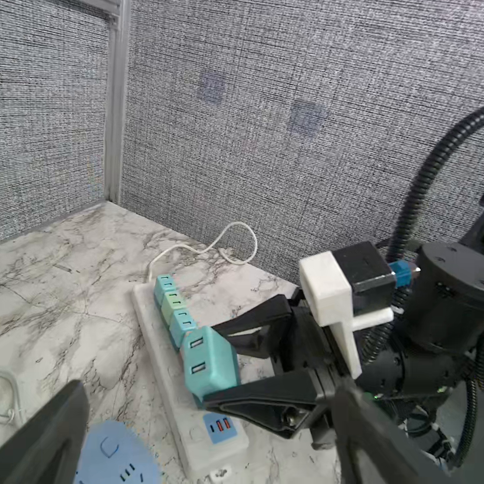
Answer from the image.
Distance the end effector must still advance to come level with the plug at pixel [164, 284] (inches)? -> 13.2 inches
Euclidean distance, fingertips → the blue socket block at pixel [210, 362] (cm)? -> 11.3 centimeters
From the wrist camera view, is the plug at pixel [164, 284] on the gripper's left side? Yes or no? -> Yes
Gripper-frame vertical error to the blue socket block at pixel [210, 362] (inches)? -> Down: 3.2 inches
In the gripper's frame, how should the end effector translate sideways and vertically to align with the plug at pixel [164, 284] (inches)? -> Left: 2.6 inches, then down: 8.5 inches
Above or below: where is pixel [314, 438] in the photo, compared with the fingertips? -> Below
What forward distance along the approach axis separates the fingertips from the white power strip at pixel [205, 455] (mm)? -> 123 millimeters
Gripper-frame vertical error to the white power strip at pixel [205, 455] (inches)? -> Down: 10.9 inches
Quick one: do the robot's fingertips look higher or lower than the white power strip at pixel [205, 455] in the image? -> Higher
